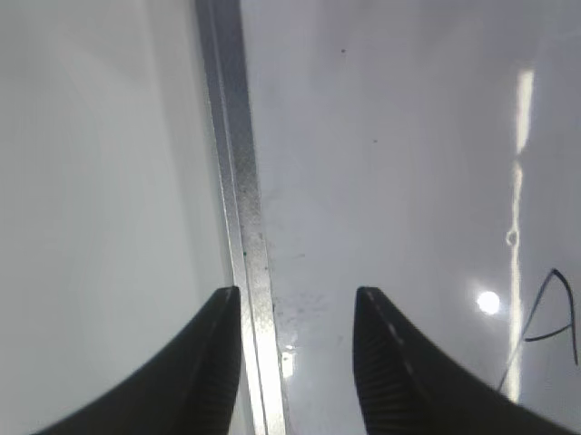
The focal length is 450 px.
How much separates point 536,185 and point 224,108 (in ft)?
0.54

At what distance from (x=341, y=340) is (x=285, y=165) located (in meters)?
0.10

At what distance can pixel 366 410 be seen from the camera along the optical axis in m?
0.11

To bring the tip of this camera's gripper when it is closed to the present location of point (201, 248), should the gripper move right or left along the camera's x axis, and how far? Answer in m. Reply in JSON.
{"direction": "left", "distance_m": 0.041}

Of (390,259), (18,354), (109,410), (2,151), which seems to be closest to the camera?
(109,410)

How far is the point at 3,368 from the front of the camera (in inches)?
7.35

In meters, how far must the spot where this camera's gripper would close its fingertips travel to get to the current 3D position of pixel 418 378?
0.05

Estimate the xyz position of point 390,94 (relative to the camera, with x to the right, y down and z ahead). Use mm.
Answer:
(43, -47, 194)

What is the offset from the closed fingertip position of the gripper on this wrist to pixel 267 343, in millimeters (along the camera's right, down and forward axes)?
(-14, 33, 97)

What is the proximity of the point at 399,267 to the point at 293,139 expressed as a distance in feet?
0.29

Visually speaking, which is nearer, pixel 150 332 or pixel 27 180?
pixel 27 180

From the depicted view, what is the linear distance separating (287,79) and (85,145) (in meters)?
0.08

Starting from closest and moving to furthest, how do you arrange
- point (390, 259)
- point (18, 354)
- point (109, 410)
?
1. point (109, 410)
2. point (18, 354)
3. point (390, 259)

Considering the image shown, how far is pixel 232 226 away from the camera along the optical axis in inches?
7.62

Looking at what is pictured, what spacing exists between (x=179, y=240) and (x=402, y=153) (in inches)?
4.22

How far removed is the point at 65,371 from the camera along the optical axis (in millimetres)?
195

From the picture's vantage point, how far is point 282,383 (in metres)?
0.23

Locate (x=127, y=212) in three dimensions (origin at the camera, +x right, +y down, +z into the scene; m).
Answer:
(-0.066, 0.004, 0.181)

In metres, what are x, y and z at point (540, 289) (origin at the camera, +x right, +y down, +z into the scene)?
(0.143, 0.050, 0.257)

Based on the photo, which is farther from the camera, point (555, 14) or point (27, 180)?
point (555, 14)

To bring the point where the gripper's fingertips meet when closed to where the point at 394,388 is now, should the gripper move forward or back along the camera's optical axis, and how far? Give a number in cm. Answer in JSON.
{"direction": "back", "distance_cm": 3.7}

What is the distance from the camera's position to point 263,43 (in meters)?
0.17

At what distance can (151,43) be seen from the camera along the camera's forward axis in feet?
0.54

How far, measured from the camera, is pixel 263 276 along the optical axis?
0.20 metres

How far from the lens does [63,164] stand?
16.8 cm

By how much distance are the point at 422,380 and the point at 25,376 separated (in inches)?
7.17

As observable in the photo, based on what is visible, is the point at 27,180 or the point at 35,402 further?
the point at 35,402
